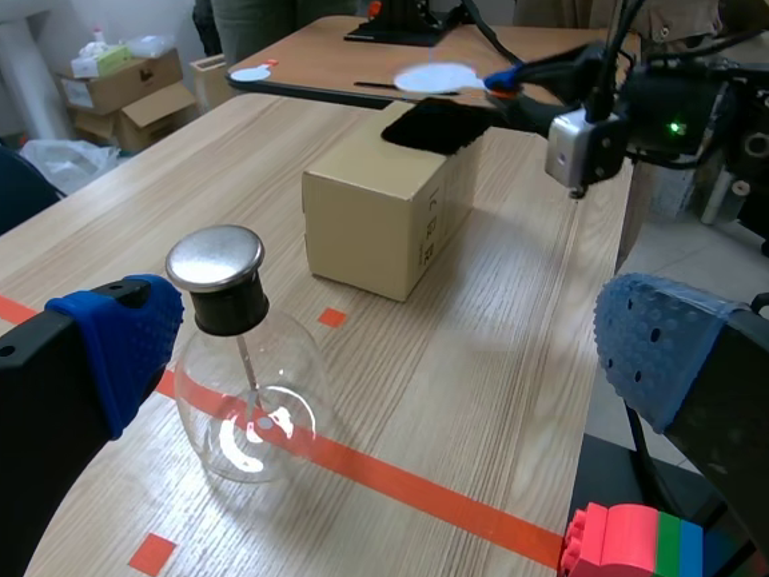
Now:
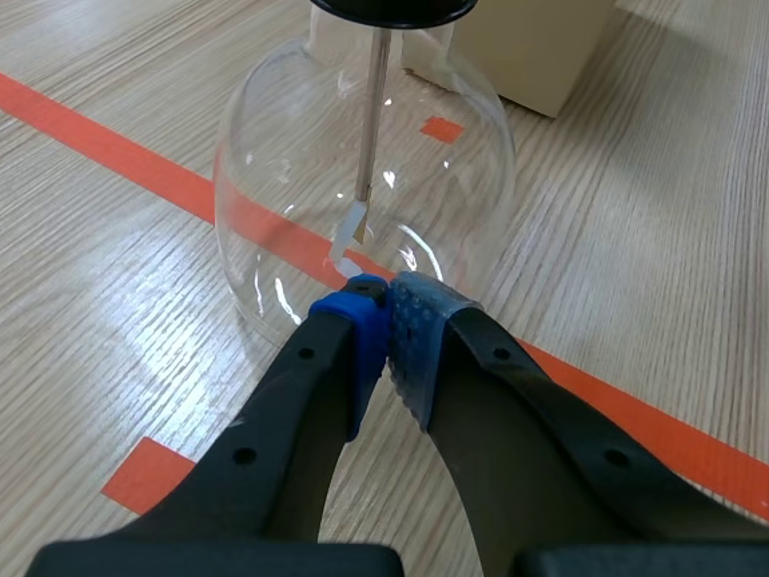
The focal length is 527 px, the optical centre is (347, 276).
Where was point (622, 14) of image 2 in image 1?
[465, 209]
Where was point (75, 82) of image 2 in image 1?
hidden
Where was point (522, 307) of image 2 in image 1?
[366, 433]
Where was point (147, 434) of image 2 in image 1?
[151, 531]
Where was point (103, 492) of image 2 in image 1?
[128, 564]
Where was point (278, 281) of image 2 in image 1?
[220, 437]
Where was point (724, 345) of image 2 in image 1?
[488, 441]
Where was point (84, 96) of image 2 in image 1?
hidden
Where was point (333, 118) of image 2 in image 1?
[218, 367]
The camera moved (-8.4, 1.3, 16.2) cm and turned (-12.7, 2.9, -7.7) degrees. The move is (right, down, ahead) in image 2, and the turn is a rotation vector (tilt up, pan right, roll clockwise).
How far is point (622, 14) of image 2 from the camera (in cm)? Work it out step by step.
In image 1: (465, 209)
Lens distortion: small
With the camera's turn undone = (465, 209) rotated by (12.7, -2.9, 7.7) degrees = (459, 102)
Shift in x = 459 - 622 = -163 px
Pixels from centre = 459 - 347 = 112 px
Depth = (focal length * move right - pixels from centre * move ahead) / shift = (527 * (-8.4) - 112 * 16.2) / (-163) = (-4426.8 - 1814.4) / (-163) = -6241.2 / (-163) = 38.3 cm
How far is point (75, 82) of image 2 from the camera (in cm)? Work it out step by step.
In image 1: hidden, so can't triangulate
Estimated depth ≈ 26.9 cm
